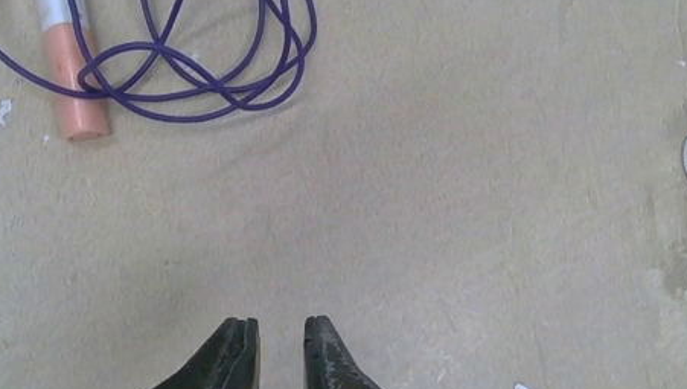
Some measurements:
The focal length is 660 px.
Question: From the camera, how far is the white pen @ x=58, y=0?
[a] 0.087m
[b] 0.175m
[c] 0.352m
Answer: b

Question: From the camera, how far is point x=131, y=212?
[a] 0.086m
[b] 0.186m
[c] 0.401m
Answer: b

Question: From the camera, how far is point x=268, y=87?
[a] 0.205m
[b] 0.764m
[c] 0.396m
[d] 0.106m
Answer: a

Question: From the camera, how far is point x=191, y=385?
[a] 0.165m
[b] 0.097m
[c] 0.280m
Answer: b

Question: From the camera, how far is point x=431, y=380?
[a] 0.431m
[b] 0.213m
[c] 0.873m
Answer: b

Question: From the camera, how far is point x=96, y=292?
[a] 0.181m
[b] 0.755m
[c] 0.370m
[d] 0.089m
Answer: a

